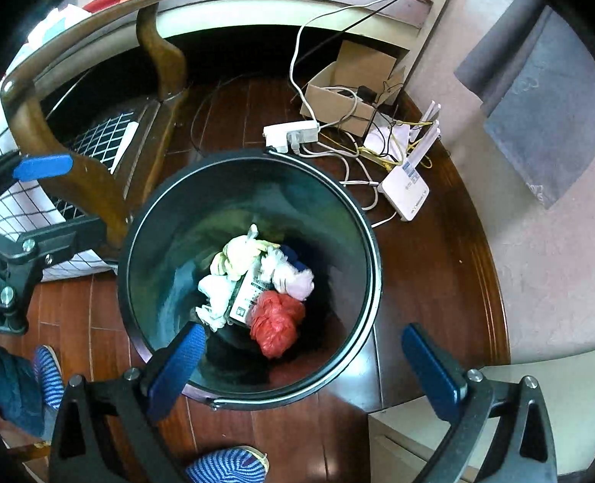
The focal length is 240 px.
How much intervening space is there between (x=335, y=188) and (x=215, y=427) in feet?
1.43

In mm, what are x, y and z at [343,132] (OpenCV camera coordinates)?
(128, -312, 612)

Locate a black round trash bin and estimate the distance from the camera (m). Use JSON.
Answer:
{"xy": [376, 260], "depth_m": 0.200}

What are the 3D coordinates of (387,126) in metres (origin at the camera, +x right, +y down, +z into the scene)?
(0.266, -0.349, 0.605)

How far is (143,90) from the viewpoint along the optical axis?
1.719 ft

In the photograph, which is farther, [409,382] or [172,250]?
[409,382]

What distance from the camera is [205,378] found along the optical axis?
175 mm

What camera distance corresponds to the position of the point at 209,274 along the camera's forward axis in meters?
0.37

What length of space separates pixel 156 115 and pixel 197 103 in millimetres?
203

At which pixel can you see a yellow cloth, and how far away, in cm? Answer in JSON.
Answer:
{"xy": [239, 256], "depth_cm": 34.3}

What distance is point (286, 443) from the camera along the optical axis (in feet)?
1.01

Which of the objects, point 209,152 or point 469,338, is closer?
point 469,338

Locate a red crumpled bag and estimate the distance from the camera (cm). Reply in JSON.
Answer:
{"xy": [278, 322], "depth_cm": 28.9}

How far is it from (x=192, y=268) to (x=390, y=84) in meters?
0.69

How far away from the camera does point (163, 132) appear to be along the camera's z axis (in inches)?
17.62

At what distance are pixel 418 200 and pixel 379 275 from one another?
41.9 cm

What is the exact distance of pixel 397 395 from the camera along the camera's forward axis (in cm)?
36.1

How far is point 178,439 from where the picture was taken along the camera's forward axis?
0.919 feet

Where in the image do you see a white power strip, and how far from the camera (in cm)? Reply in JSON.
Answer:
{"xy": [291, 131], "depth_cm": 52.2}

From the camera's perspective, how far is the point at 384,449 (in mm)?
247

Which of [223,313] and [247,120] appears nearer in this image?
[223,313]

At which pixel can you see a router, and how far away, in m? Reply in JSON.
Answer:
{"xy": [405, 191], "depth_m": 0.510}
